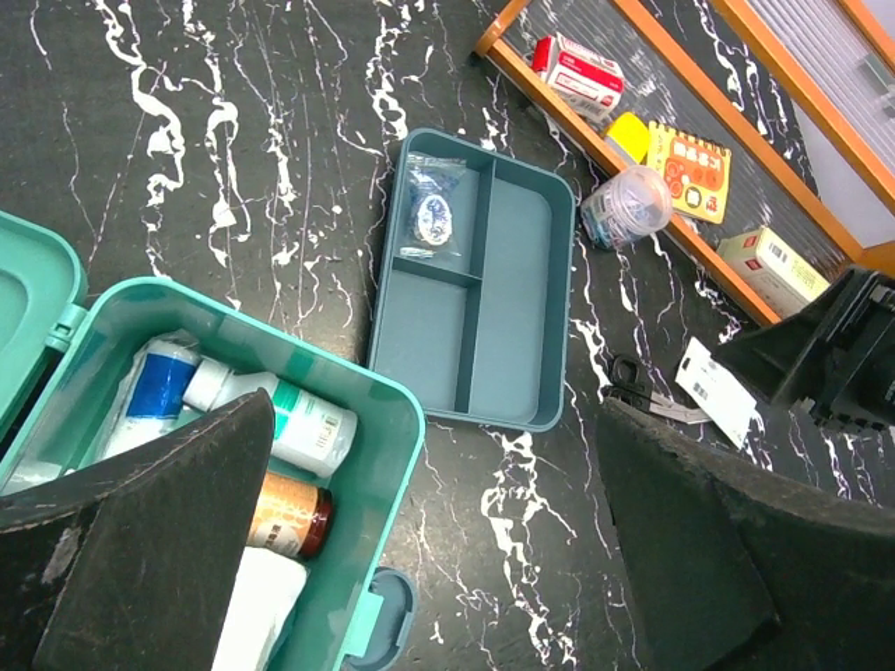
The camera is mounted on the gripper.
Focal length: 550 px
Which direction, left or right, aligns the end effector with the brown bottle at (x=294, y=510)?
left
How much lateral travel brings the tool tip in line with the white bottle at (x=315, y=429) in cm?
7.2 cm to the left
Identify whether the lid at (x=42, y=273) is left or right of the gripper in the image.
left
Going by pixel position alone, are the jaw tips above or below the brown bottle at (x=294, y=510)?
above
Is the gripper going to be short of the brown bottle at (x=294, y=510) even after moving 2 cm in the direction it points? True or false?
true
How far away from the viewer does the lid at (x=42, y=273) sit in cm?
23.3 cm
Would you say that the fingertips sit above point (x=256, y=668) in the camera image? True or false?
true
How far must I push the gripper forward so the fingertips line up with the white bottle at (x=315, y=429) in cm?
8.7 cm
